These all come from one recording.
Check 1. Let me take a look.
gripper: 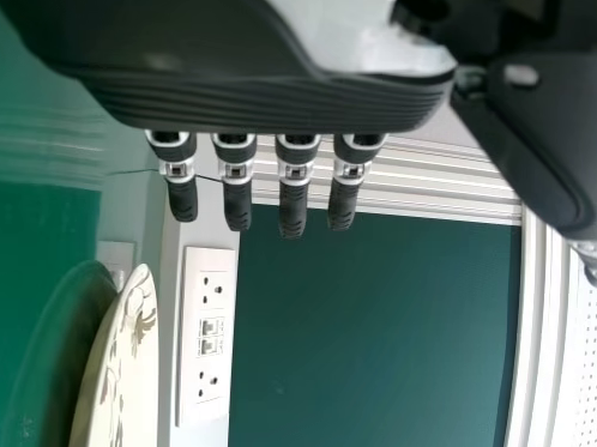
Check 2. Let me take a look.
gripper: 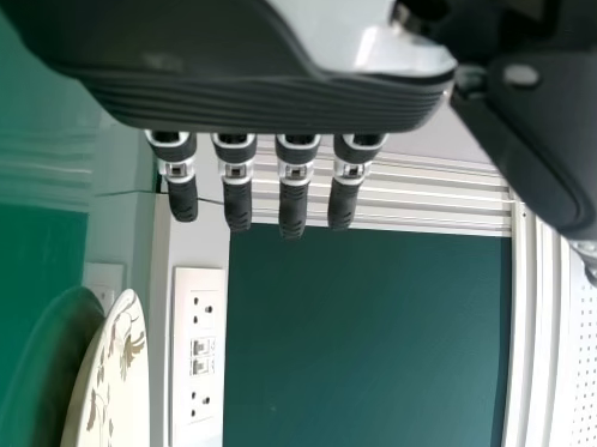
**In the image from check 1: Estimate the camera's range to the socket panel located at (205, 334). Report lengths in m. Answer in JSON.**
{"value_m": 0.518}

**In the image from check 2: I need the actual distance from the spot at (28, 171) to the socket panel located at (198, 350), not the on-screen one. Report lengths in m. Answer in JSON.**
{"value_m": 0.414}

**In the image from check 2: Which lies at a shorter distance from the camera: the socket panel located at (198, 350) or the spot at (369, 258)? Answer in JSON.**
{"value": "socket panel located at (198, 350)"}

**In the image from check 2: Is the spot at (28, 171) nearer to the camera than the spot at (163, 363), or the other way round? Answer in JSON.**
{"value": "spot at (28, 171)"}

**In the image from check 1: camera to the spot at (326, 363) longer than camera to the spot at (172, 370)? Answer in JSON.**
{"value": true}

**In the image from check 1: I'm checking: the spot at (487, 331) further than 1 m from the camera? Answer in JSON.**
{"value": false}

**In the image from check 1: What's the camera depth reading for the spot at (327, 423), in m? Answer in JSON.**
{"value_m": 0.596}

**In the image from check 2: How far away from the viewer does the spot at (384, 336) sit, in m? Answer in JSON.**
{"value_m": 0.627}

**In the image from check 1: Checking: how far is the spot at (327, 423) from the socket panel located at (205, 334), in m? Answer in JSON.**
{"value_m": 0.217}

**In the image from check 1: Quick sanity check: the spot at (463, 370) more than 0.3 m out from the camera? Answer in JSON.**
{"value": true}

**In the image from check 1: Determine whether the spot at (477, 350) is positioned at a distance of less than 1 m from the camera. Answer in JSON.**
{"value": true}

